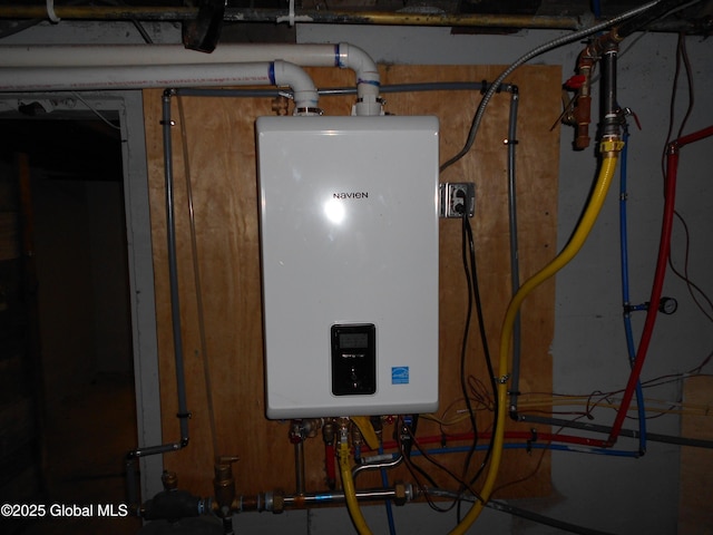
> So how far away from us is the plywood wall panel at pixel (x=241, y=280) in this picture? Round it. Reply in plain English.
Close to 1.3 m.
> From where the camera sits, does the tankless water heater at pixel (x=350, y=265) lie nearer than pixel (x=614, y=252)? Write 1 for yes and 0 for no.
1
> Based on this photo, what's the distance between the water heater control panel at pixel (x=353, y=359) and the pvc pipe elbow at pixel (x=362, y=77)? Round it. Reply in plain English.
Best guess: 0.7 m.
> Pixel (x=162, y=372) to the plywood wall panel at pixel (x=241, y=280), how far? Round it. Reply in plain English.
0.3 m
